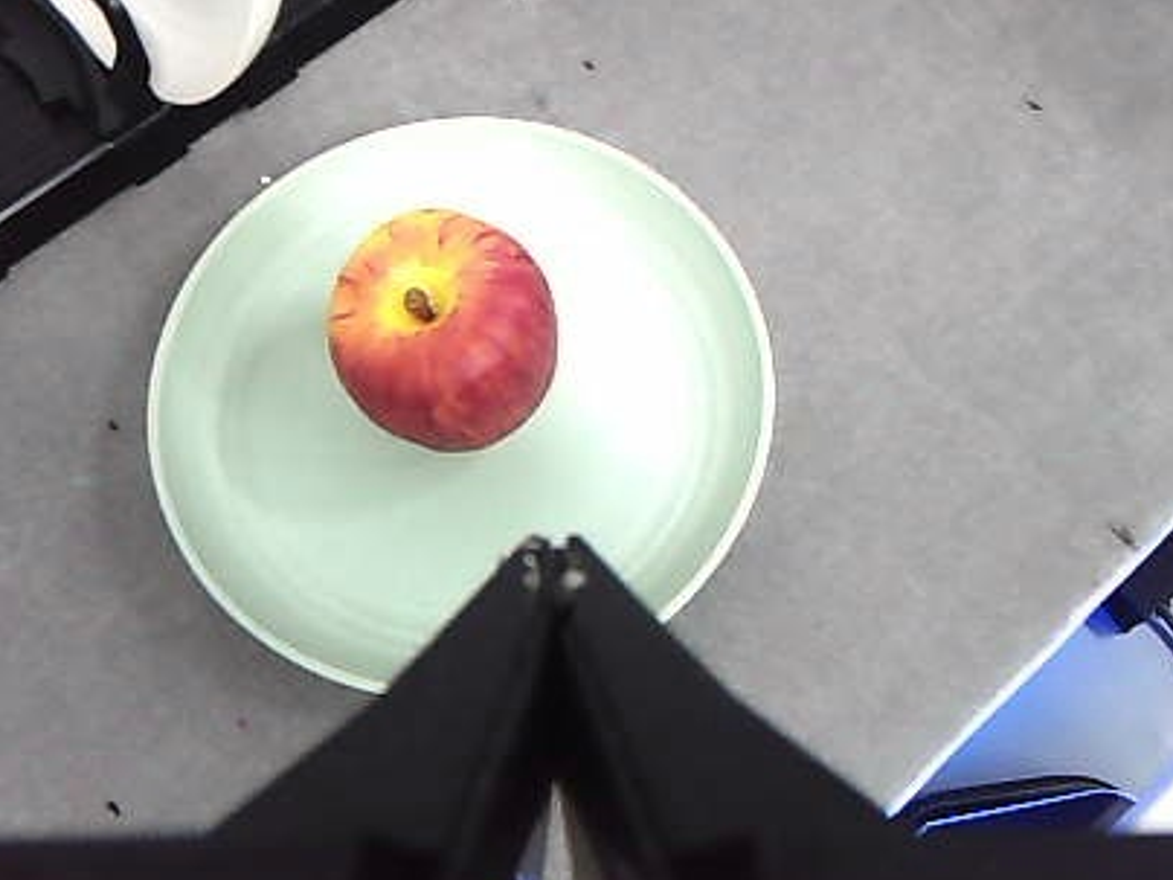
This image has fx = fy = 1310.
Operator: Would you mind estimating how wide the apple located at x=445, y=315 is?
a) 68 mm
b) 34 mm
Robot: a)
